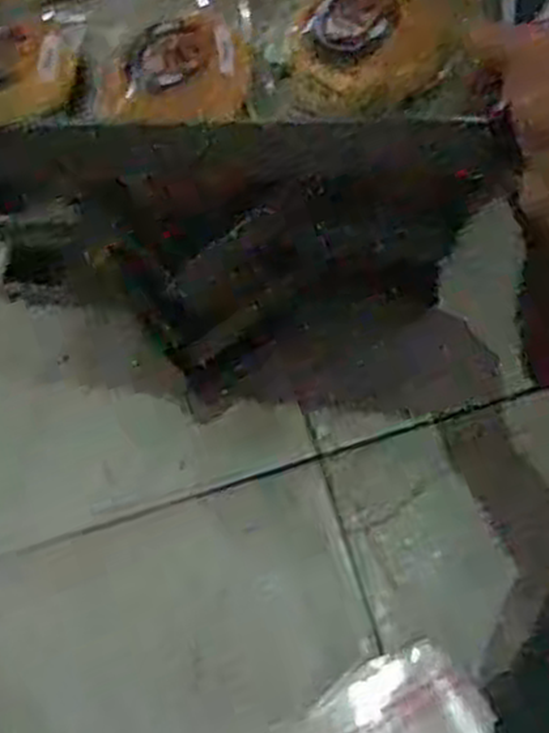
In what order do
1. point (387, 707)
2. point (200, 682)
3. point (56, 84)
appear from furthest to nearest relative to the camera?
point (200, 682), point (56, 84), point (387, 707)

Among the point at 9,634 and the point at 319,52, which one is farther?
the point at 9,634

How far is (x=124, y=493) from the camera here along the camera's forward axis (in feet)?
3.290

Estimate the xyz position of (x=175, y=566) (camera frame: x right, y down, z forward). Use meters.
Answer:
(-0.100, 0.195, 0.993)

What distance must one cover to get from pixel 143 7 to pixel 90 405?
482mm

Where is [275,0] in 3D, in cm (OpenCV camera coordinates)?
(0.1, -25.3, 62.7)

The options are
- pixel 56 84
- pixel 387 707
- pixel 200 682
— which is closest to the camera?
pixel 387 707

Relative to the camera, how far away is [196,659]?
3.179ft

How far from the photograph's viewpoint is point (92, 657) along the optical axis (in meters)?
0.979

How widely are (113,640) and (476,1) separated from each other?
2.343ft

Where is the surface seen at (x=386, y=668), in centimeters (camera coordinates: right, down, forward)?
(5.8, 15.6, 54.0)

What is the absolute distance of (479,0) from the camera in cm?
51.9

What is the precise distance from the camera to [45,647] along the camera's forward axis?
977mm

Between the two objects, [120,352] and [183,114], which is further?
[120,352]

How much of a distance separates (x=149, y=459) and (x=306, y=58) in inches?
21.14

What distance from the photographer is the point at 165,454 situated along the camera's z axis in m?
1.005

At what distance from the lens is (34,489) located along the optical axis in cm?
99.1

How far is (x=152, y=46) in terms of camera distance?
0.581m

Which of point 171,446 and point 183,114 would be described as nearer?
point 183,114

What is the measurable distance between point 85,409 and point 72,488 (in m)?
0.079

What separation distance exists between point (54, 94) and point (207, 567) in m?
0.540

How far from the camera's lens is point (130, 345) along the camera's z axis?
39.41 inches

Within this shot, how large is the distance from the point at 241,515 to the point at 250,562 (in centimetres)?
4.5
